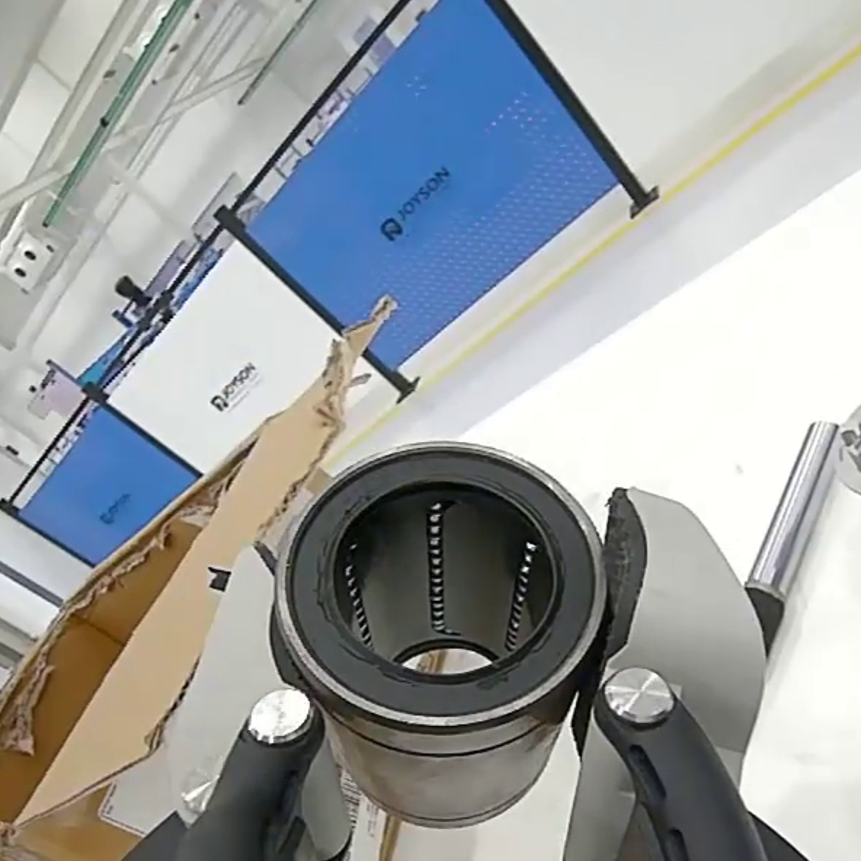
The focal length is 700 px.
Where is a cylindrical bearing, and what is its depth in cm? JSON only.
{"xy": [441, 586], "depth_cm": 13.1}
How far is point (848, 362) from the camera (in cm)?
33.5
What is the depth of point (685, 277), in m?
2.119
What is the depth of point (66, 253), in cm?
446.1
